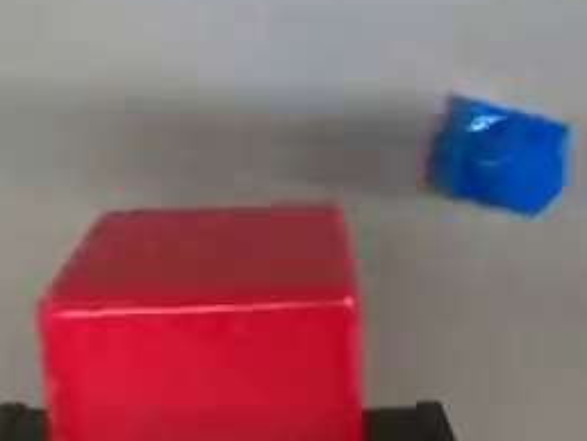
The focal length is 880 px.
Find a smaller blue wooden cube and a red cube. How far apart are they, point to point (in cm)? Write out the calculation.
Smaller blue wooden cube: pixel (494, 155), depth ≈ 27.6 cm
Red cube: pixel (158, 423), depth ≈ 12.2 cm
Offset in the image plane ≈ 9.3 cm
Depth offset = 27.6 − 12.2 = 15.4 cm
Straight-line distance = √(offset in the image plane² + depth offset²) = √(9.3² + 15.4²) = 18.0 cm
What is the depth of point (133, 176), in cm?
31.0
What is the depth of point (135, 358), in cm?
12.0
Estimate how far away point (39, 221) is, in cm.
31.3
